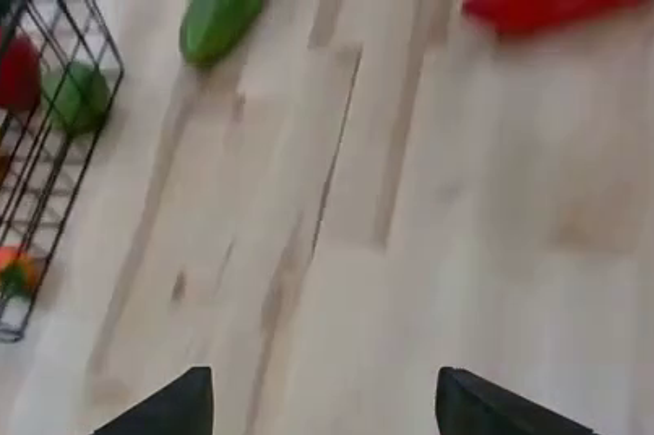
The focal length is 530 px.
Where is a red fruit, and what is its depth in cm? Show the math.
Location: (8, 270)
Opposite edges: (12, 247), (12, 294)
Apparent span = 294 - 247 = 47 px
Real span: about 3.3 cm
Depth = focal length * real span / apparent span = 530 * 3.3 / 47 = 37.2 cm
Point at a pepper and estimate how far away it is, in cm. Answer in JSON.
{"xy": [215, 38], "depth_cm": 39.2}
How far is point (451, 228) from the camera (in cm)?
31.1
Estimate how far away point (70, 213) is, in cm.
39.5
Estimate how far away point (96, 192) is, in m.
0.396
